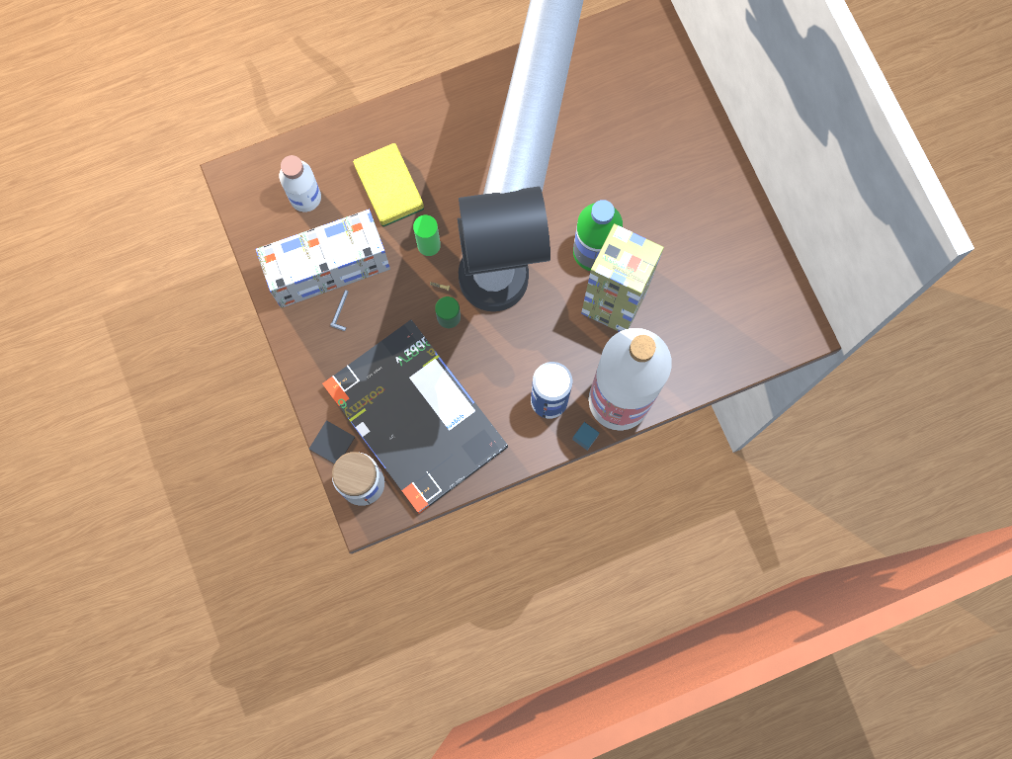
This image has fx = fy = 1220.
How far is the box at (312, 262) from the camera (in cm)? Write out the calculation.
Physical span ≈ 16.7 cm
Opposite edges: (265, 279), (379, 239)
Span in the image = √((379 - 265)² + (279 - 239)²) = 121 px
Depth = focal length · physical span / span in the image = 1220 · 16.7 / 121 = 168.4 cm
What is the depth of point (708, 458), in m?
2.612
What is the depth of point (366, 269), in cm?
174.0
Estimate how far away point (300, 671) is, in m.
2.516
